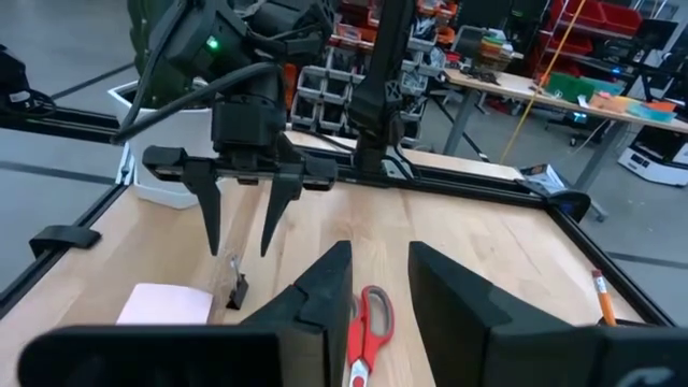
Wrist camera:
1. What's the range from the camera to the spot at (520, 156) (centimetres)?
The camera is separated from the spot at (520, 156) by 314.7 centimetres.
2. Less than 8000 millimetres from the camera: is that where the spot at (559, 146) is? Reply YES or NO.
YES.
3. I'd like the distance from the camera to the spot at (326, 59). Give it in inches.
From where the picture was taken, the spot at (326, 59) is about 80.4 inches away.
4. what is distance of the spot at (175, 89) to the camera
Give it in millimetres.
Looking through the camera, the spot at (175, 89) is about 414 millimetres away.
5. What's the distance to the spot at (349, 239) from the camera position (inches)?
The camera sees the spot at (349, 239) at a depth of 19.2 inches.
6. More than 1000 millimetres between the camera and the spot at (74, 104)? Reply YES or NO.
YES.
